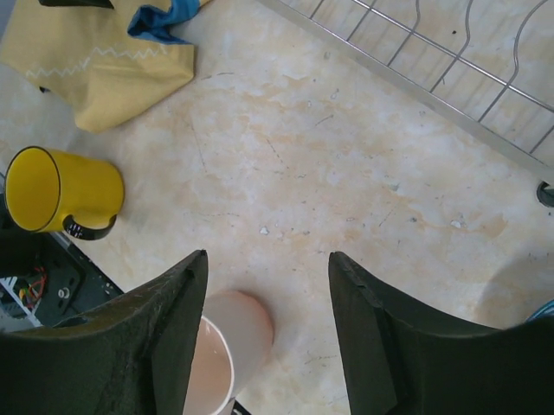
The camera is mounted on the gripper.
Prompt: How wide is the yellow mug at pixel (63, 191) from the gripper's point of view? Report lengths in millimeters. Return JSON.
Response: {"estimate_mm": 81}

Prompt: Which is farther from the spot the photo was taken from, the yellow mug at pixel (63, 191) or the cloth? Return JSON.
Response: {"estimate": "cloth"}

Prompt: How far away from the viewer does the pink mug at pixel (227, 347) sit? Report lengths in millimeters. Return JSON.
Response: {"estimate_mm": 250}

